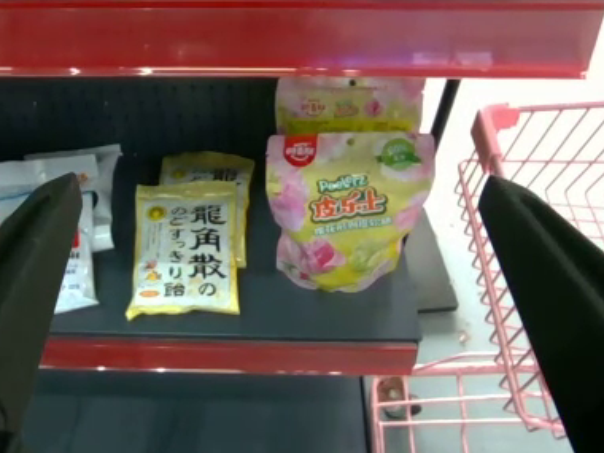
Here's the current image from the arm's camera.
So which is further, point column 282, row 447 or point column 383, row 108?
Answer:
point column 282, row 447
whats closer to the camera point column 259, row 399 or point column 456, row 282
Answer:
point column 259, row 399
Tell me the distance from the viewpoint to point column 62, row 387. In cm, please. Roughly is fine.
Answer:
92 cm
